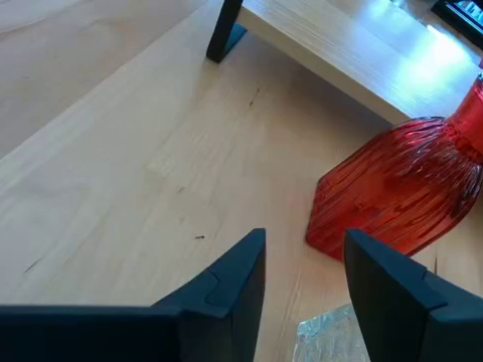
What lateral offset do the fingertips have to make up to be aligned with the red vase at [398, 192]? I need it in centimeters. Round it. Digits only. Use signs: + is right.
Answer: +5
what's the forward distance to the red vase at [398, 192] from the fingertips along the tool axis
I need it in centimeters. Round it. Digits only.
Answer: 5
